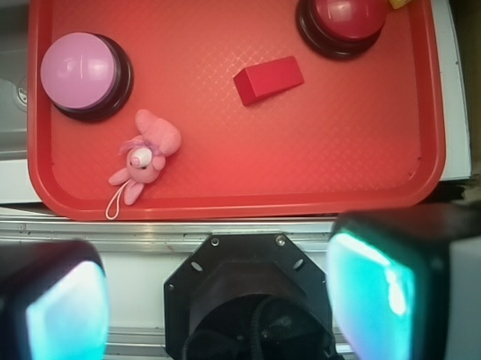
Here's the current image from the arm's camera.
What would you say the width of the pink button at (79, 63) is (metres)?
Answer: roughly 0.070 m
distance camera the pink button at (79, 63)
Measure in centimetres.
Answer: roughly 26.1 cm
